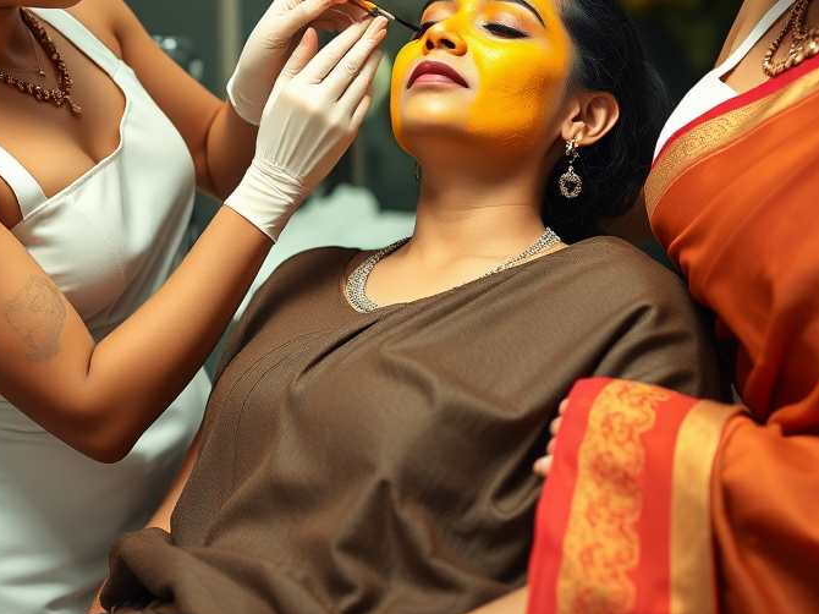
**How far away does the white latex glove @ 309,122 sit from the point where this was shot? (in m)**
1.60

**How far is the white latex glove @ 309,122 located from the silver beaded necklace @ 370,262? (in m)**
0.14

**Report the depth value at the silver beaded necklace @ 370,262. (in m)**
1.67

